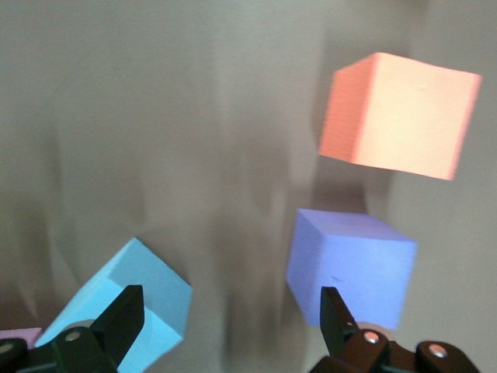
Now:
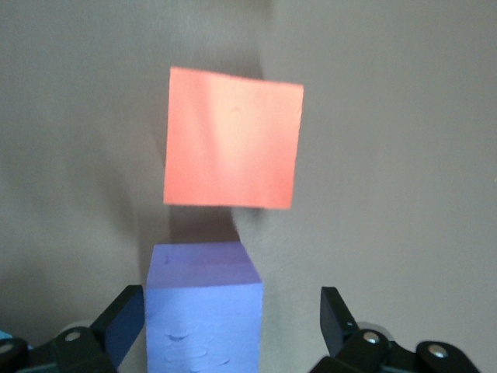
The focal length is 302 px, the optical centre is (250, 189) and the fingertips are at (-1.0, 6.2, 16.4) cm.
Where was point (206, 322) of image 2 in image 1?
[364, 270]
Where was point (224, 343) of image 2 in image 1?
[375, 291]
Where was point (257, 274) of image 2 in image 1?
[406, 237]
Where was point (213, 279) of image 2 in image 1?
[372, 234]
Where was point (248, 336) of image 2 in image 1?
[395, 288]
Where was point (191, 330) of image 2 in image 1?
[351, 275]
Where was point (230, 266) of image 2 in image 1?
[377, 230]
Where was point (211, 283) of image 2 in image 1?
[372, 236]
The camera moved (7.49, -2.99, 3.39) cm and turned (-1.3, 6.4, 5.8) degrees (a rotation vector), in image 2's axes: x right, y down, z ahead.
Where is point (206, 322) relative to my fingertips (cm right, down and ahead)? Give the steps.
In image 1: (364, 270)
Lens distortion: small
Corrected for the turn = (364, 270) rotated by (1.3, -6.4, -5.8) degrees = (333, 250)
Disparity in x = 333 - 206 = 127 px
Pixels from centre = 333 - 250 = 83 px
Depth = (focal length * move right - pixels from centre * move ahead) / disparity = (302 * 7.49 - 83 * 3.39) / 127 = (2261.98 - 281.37) / 127 = 1980.61 / 127 = 15.6 cm
Right of the camera = (x - centre x) * depth / focal length = (206 - 250) * 15.6 / 302 = -2.3 cm
Down from the camera = (y - centre y) * depth / focal length = (322 - 189) * 15.6 / 302 = 6.9 cm
From the fingertips = (right, down, depth) - fingertips = (-2.3, 6.9, 15.6) - (-1.0, 6.2, 16.4) = (-1.3, 0.7, -0.8) cm
Between the fingers? yes
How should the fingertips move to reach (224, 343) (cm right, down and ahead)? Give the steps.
In image 1: (375, 291)
Lens distortion: small
Corrected for the turn = (375, 291) rotated by (1.3, -6.4, -5.8) degrees = (345, 269)
Disparity in x = 345 - 224 = 121 px
Pixels from centre = 345 - 250 = 95 px
Depth = (focal length * move right - pixels from centre * move ahead) / disparity = (302 * 7.49 - 95 * 3.39) / 121 = (2261.98 - 322.05) / 121 = 1939.93 / 121 = 16.0 cm
Right of the camera = (x - centre x) * depth / focal length = (224 - 250) * 16.0 / 302 = -1.4 cm
Down from the camera = (y - centre y) * depth / focal length = (343 - 189) * 16.0 / 302 = 8.2 cm
From the fingertips = (right, down, depth) - fingertips = (-1.4, 8.2, 16.0) - (-1.0, 6.2, 16.4) = (-0.4, 2.0, -0.4) cm
Between the fingers? no
